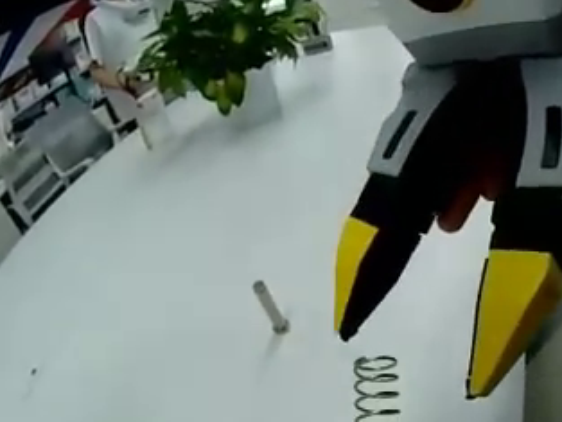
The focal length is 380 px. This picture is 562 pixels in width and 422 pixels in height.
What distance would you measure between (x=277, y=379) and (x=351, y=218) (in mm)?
197

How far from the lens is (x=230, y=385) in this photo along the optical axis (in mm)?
310

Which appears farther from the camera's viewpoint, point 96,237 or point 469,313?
point 96,237

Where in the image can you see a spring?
(379, 419)

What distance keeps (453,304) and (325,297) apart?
0.397ft

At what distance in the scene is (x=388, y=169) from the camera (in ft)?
0.508

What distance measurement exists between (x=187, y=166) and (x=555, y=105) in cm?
73.8

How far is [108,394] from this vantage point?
0.353 metres

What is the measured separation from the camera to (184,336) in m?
0.380

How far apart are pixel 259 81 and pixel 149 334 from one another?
22.96 inches

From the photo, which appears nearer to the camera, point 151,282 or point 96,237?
point 151,282

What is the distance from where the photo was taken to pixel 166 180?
761mm

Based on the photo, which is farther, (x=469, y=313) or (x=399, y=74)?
(x=399, y=74)

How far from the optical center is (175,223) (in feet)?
1.943

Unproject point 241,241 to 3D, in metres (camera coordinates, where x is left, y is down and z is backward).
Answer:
(0.050, 0.037, -0.483)

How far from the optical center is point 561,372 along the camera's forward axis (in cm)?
22.7

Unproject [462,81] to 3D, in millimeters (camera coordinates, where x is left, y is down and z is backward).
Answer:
(-71, -58, -141)

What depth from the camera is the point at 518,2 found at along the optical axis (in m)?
0.098
